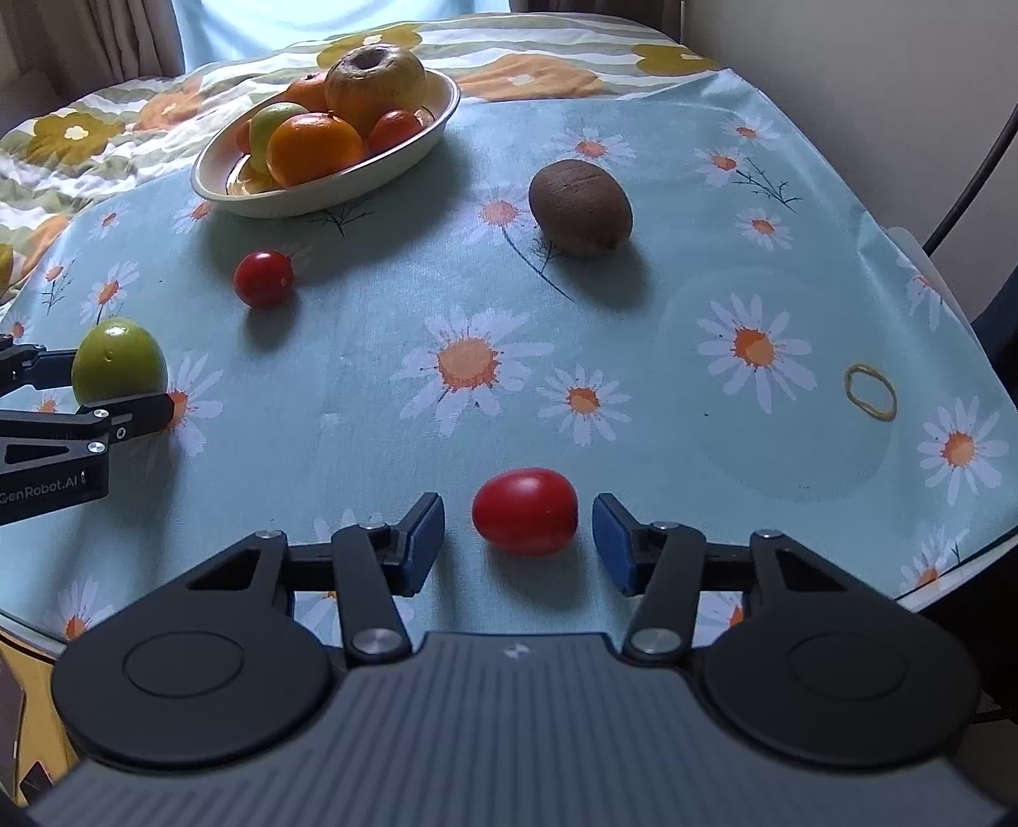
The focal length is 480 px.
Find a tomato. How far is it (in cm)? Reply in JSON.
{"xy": [525, 511], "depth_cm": 12.9}
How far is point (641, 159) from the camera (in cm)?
28.6
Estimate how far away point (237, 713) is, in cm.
3.8
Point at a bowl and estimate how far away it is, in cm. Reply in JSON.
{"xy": [408, 154], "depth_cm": 24.8}
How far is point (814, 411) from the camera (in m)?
0.18
